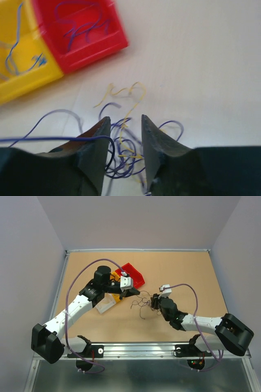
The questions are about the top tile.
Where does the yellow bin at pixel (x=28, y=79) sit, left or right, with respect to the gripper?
left
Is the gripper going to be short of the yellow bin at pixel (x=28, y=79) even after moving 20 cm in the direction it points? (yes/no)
no
